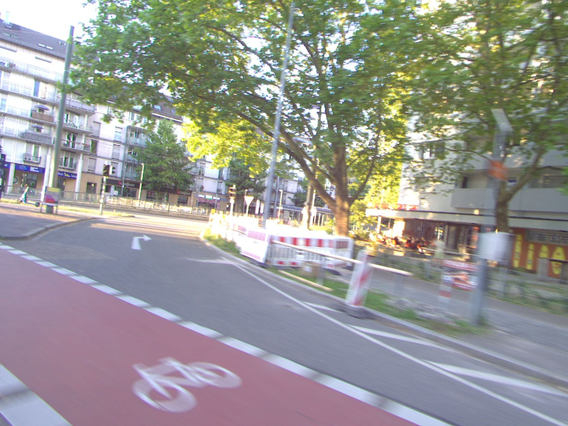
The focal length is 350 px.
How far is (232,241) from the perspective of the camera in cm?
1493

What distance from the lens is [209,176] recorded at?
220 ft

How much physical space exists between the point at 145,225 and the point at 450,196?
22.1 meters

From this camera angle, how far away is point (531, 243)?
71.4 ft

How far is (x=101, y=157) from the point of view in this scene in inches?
2254

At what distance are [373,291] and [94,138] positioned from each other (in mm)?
59095

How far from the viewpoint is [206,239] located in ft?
56.5

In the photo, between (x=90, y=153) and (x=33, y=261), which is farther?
(x=90, y=153)

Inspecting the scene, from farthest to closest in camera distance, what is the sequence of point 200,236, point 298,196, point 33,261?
point 298,196 > point 200,236 > point 33,261

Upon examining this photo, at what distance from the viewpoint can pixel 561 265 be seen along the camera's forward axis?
20.3 m

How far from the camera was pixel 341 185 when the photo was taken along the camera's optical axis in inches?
791

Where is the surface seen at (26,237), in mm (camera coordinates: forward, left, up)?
(9732, 6920, -637)

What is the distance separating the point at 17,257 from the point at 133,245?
4368mm

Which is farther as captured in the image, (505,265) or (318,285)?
(318,285)

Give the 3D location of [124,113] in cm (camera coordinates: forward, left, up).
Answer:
(1785, 790, 471)

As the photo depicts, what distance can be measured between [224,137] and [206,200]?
4336cm

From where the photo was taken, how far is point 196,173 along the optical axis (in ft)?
210

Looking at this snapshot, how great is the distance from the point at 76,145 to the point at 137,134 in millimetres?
9482

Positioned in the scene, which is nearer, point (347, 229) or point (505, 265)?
point (505, 265)

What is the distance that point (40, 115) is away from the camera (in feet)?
161

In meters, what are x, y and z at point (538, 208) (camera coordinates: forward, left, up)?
(21.37, -16.04, 0.25)

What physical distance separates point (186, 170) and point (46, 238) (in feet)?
165

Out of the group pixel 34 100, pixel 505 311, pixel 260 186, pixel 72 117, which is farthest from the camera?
pixel 260 186
